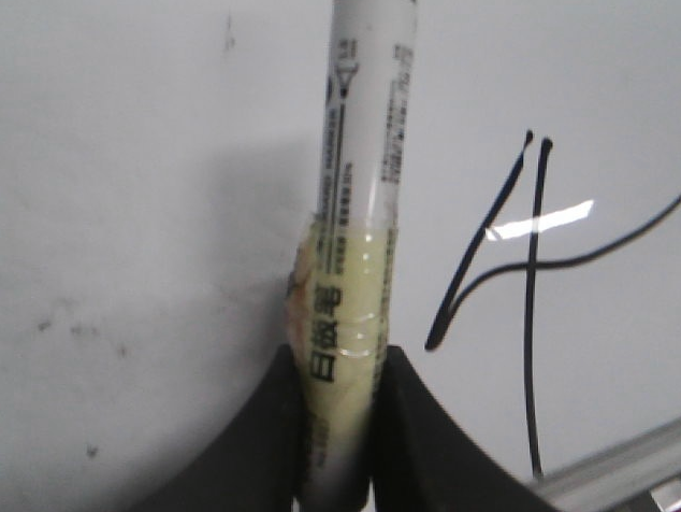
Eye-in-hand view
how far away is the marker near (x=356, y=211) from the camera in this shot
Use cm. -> About 9.1 cm
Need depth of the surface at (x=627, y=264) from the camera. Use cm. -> About 20.1 cm
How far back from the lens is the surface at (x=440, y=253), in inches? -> About 6.8 in
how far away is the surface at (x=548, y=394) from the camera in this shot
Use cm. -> About 19.1 cm
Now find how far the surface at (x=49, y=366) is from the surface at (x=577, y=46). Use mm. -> About 193 mm
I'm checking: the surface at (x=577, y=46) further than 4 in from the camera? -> Yes
